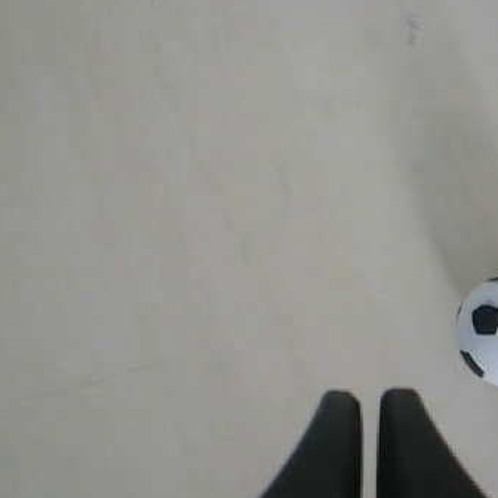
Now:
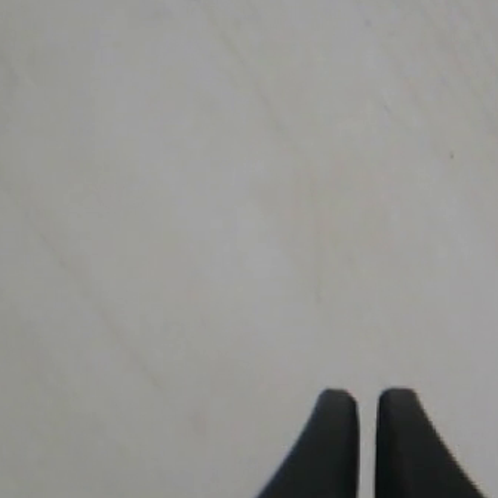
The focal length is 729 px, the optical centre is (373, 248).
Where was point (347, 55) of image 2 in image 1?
out of view
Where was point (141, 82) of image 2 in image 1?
[389, 225]
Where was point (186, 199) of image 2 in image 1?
[406, 331]
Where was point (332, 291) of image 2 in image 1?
out of view
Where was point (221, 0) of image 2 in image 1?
[472, 167]
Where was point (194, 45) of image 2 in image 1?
[441, 201]
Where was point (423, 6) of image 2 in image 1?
out of view
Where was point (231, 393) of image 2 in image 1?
out of view
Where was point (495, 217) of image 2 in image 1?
out of view
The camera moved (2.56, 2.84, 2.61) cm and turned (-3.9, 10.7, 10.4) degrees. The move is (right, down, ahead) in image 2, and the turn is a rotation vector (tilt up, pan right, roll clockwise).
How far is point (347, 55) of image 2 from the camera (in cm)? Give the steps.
Match in image 1: out of view, so can't triangulate
Depth: about 22.2 cm
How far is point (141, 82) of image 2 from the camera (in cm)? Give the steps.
Match in image 1: (389, 225)
Lens distortion: small
With the camera's turn undone = (389, 225) rotated by (3.9, -10.7, -10.4) degrees = (243, 185)
Parallax in y = 185 - 82 = 103 px
Pixels from centre = 185 - 248 = -63 px
Depth = (focal length * move down - pixels from centre * move ahead) / parallax = (729 * 2.84 - (-63) * 2.61) / 103 = (2070.36 - (-164.43)) / 103 = 2234.79 / 103 = 21.7 cm
